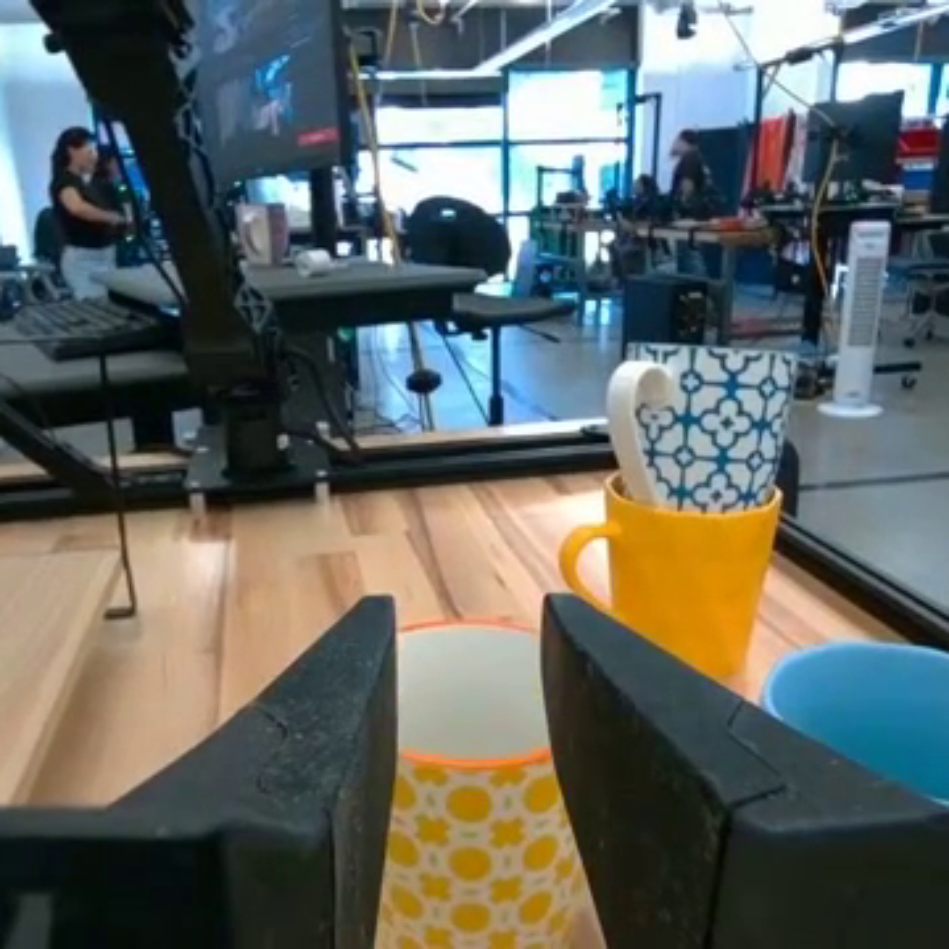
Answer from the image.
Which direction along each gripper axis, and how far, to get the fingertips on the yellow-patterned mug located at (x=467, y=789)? 0.8 centimeters right / 10.5 centimeters down / 9.2 centimeters forward
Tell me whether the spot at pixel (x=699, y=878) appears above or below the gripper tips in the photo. below
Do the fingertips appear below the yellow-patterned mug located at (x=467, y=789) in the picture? no
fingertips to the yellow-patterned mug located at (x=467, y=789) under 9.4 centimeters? no
